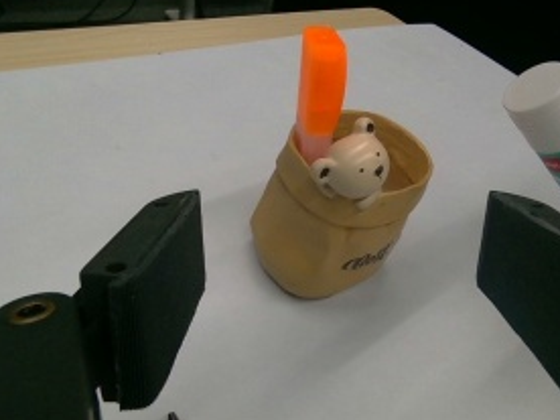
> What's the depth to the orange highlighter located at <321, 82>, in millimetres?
Roughly 178 mm.
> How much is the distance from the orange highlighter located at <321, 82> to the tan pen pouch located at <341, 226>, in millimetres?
Roughly 64 mm.
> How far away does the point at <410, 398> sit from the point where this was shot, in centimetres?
Roughly 21.1 cm.
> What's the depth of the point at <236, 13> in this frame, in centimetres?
Roughly 198.8 cm.
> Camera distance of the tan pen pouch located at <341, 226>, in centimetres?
Roughly 20.1 cm.
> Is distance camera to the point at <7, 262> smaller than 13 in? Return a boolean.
True
